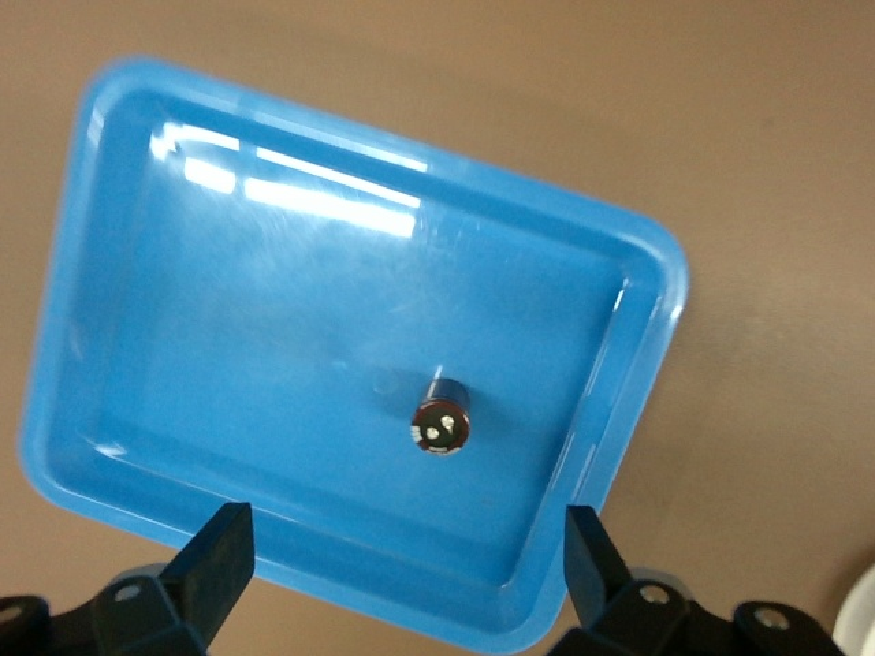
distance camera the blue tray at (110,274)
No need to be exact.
I'd say 0.31 m.
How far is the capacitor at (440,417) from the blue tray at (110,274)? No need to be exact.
~0.21 m
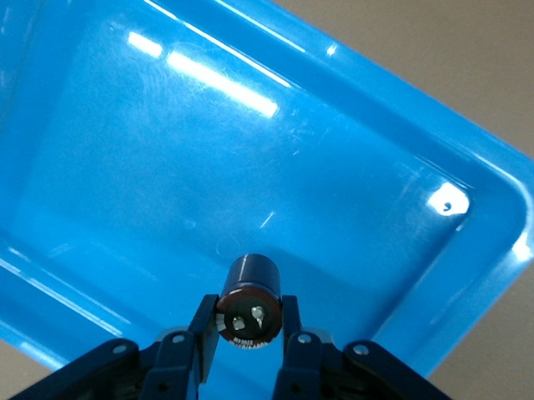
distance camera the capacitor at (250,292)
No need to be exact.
I'd say 0.15 m.
